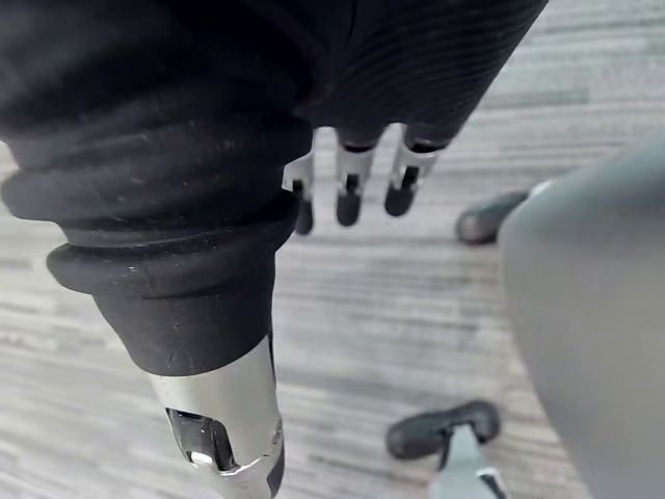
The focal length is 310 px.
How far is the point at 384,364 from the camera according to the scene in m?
0.554

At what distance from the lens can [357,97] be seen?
8.7 centimetres

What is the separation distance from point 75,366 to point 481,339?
0.927m

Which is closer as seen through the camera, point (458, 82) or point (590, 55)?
point (458, 82)

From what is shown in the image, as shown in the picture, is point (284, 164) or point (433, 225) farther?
point (433, 225)

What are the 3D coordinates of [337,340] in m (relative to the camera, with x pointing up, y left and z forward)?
(-0.148, -0.023, 0.580)

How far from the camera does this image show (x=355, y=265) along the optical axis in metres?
0.577

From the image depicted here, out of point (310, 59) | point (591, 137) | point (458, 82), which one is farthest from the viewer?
point (591, 137)

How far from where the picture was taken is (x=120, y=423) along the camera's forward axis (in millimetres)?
729

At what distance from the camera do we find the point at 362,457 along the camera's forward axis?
55.6 cm

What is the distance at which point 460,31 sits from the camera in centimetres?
6.7

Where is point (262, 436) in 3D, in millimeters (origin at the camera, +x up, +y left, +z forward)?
(-47, 17, 84)

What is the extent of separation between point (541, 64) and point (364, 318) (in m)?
0.518

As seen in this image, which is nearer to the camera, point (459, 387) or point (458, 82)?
point (458, 82)

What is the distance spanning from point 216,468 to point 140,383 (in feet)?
2.568

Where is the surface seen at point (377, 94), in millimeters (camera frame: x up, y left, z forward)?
(46, -15, 86)

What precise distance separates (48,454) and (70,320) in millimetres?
364

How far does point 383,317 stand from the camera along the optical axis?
1.832 ft

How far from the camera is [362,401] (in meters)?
0.561

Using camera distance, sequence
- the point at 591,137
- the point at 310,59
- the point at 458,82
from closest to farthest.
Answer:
1. the point at 310,59
2. the point at 458,82
3. the point at 591,137

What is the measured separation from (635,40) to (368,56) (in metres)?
0.699

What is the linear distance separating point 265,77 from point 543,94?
0.634m

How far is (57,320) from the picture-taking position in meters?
0.802
